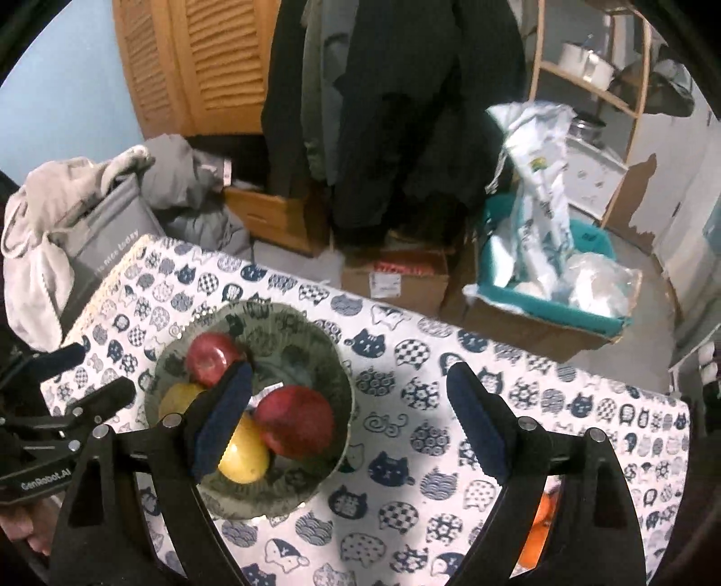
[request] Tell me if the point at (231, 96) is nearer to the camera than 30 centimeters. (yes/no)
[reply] no
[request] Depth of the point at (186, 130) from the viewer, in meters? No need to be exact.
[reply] about 0.66 meters
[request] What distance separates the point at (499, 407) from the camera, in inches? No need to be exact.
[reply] about 3 inches
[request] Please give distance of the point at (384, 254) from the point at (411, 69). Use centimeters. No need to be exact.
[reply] about 51 centimeters
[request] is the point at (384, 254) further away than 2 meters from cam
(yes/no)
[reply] no
